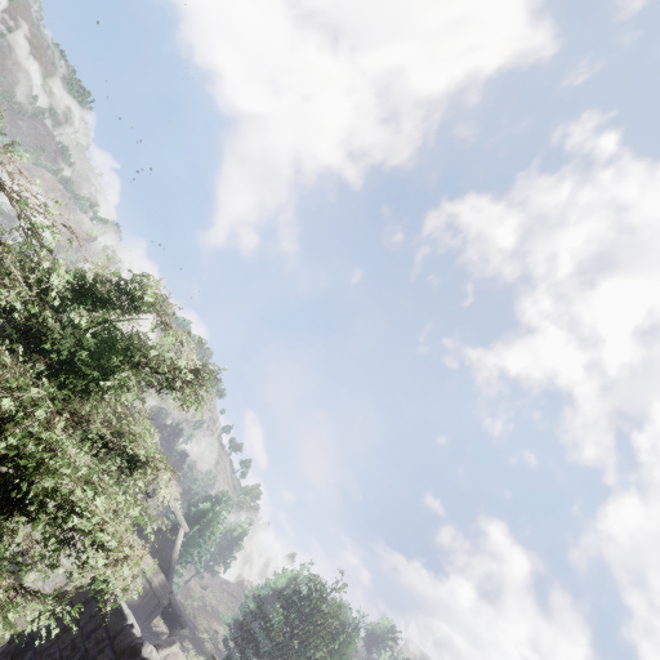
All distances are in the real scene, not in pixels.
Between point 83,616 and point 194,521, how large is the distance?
28904 mm

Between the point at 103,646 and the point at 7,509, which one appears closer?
the point at 7,509

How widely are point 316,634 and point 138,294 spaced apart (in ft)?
75.6

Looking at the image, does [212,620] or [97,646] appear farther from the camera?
[212,620]

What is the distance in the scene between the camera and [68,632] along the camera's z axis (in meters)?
8.00

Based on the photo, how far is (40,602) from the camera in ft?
13.9

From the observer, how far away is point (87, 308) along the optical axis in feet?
18.6

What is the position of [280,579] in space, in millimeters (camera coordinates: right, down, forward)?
(-4735, 23088, 37888)

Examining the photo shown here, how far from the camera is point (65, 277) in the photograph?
4397 millimetres

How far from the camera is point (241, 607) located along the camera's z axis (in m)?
39.0

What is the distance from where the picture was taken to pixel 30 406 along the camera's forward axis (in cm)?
449

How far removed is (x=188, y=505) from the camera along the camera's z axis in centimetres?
4339

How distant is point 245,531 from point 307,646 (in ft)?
138

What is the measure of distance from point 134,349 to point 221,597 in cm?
9133

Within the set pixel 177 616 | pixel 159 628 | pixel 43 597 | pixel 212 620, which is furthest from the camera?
pixel 212 620

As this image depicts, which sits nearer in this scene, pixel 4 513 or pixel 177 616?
pixel 4 513

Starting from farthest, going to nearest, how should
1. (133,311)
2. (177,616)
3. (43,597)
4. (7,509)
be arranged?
1. (177,616)
2. (7,509)
3. (133,311)
4. (43,597)

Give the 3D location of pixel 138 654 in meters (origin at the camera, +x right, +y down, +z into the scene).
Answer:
(-3.33, 5.61, 6.94)

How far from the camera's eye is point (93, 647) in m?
7.44

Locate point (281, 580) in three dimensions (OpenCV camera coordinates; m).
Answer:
(-4.63, 23.26, 37.99)

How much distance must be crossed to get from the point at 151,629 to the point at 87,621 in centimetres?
2958

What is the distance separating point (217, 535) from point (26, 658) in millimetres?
30044

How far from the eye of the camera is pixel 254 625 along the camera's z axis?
3629cm
